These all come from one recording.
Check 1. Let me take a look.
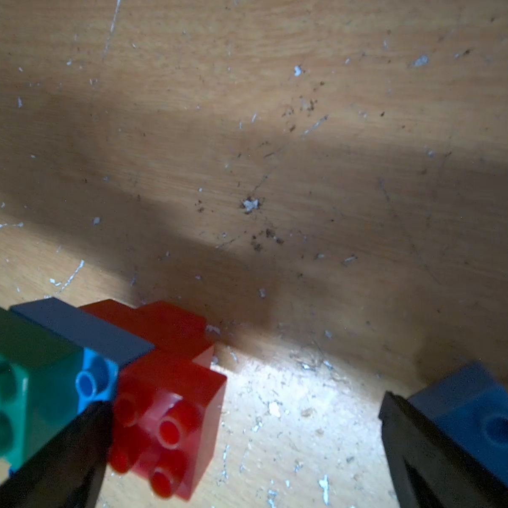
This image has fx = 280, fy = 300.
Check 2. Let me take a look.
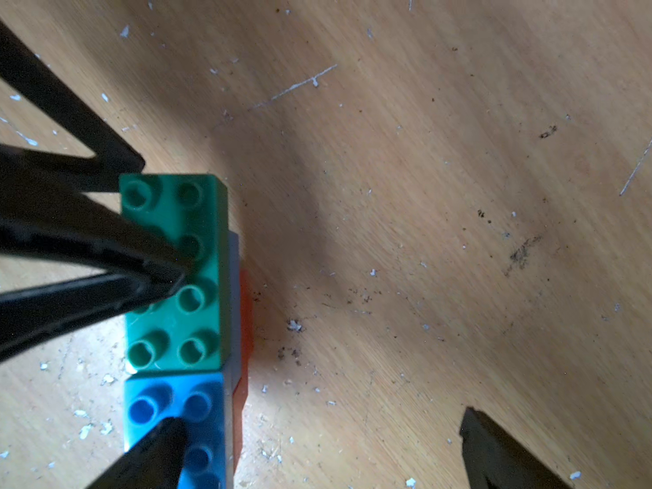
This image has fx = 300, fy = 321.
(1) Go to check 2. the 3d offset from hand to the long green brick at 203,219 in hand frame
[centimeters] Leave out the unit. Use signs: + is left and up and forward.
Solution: 3.6, 5.7, 2.7
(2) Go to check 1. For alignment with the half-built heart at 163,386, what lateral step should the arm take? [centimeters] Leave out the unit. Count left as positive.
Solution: 2.4
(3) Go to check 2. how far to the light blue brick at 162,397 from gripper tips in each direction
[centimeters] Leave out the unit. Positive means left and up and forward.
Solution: 4.9, 1.0, 0.3
